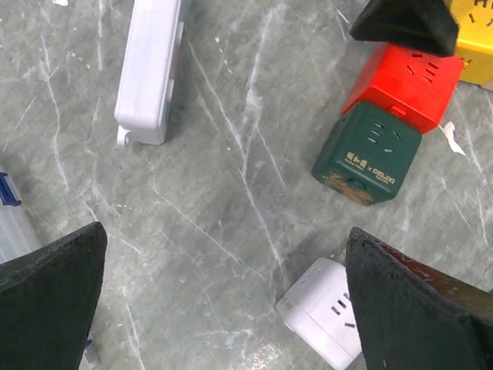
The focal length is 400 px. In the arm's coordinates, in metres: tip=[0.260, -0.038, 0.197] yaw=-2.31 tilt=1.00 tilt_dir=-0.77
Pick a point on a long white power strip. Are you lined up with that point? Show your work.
Long white power strip: at (140, 102)
Spot straight below the gripper: (223, 233)
Offset right in the picture ≈ -0.056 m
Offset up in the picture ≈ 0.083 m
Picture right, in the arm's axes = (cos(yaw), sin(yaw)) = (cos(-2.31), sin(-2.31)) = (-0.674, -0.739)
Picture up, in the arm's axes = (-sin(yaw), cos(yaw)) = (0.739, -0.674)
Move = offset right * picture right + offset up * picture up = -0.056 * (-0.674, -0.739) + 0.083 * (0.739, -0.674) = (0.099, -0.015) m
Target = tip + move = (0.260, -0.038) + (0.099, -0.015) = (0.359, -0.053) m
Length of the move = sqrt(0.099^2 + (-0.015)^2) = 0.100 m
Lined up (within 0.02 m)? 0.100 >= 0.02, so no
